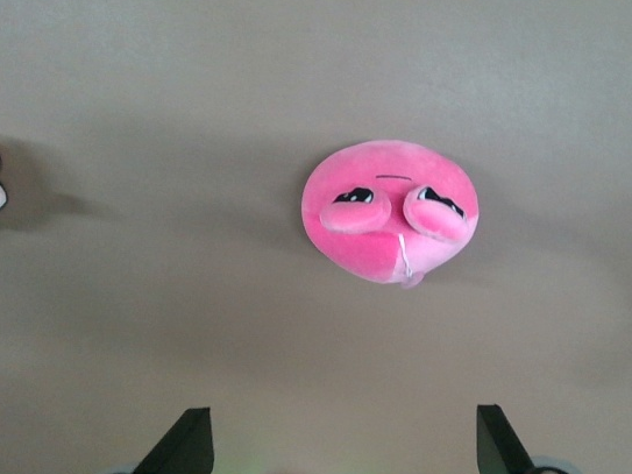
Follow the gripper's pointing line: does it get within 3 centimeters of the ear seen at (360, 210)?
no
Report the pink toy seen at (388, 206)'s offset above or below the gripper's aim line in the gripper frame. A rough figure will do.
It's 7 centimeters up in the gripper's frame.
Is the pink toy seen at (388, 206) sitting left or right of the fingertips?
Pretty sure it's right.
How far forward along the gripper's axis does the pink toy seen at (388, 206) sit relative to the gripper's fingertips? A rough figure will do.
Roughly 23 centimeters.
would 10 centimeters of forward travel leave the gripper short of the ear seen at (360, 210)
yes
